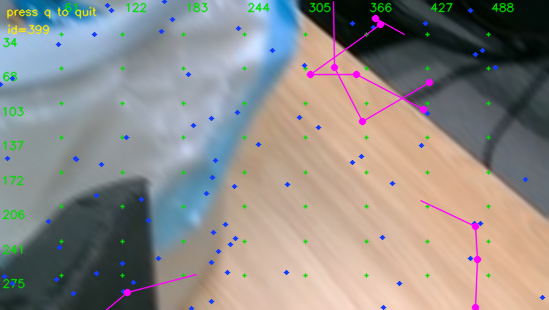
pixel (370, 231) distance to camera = 50.7 centimeters
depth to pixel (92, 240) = 7.9 centimeters
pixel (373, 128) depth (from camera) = 59.5 centimeters
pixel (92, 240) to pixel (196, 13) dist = 22.0 centimeters
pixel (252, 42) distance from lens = 30.8 centimeters
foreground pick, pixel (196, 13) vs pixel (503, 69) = pixel (196, 13)
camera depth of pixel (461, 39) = 182.2 centimeters
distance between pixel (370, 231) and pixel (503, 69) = 143.1 centimeters
